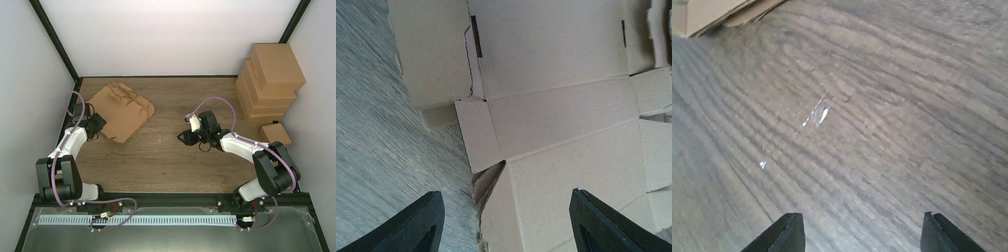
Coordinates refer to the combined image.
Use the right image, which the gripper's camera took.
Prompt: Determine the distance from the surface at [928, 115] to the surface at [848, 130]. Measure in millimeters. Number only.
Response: 56

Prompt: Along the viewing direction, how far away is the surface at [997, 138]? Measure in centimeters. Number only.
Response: 15.4

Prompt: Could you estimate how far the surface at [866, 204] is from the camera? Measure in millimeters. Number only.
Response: 180

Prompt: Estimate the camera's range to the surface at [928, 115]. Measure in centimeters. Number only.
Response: 17.7

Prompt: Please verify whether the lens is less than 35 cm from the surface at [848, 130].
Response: yes

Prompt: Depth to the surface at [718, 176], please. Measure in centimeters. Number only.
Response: 25.2

